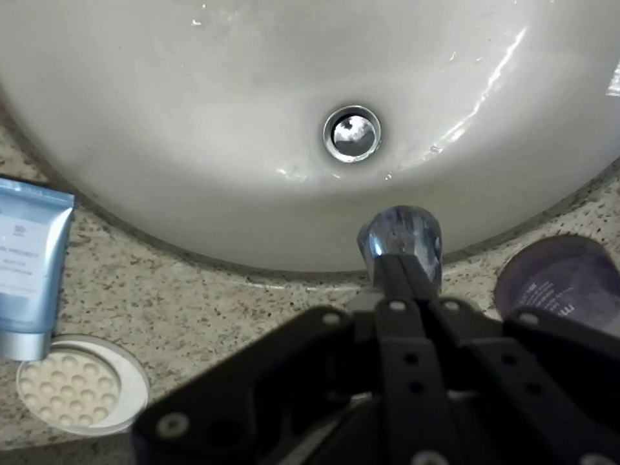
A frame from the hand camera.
pixel <82, 287> camera depth ... 31.2 centimetres.
depth of the light-blue tube seen at <23, 265> ... 28.3 centimetres.
the soap dish seen at <133, 387> depth from viewpoint ... 35.0 centimetres.
